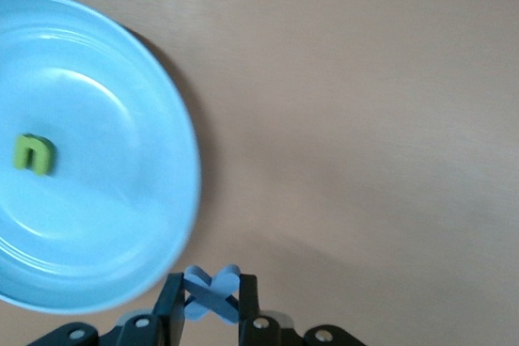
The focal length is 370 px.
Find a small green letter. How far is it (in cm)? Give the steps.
Pixel: (35, 150)
Endpoints: (15, 149), (54, 159)
Span in pixels = √((54 − 15)² + (159 − 149)²) = 40 px
Actual span ≈ 2.5 cm
Depth = focal length × actual span ÷ span in pixels = 370 × 2.5 ÷ 40 = 23.1 cm
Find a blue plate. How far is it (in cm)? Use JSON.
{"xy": [64, 155], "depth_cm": 23.9}
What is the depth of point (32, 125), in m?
0.237
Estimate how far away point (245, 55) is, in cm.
21.7
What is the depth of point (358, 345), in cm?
10.6
